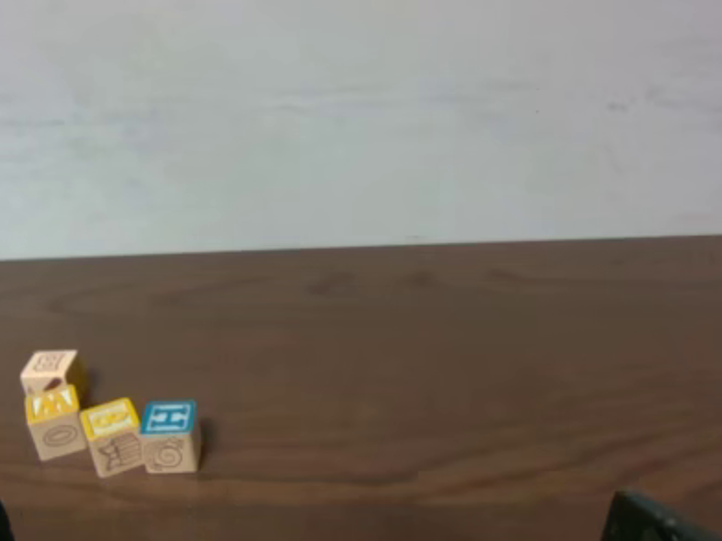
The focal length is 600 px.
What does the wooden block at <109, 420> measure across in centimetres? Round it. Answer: 3cm
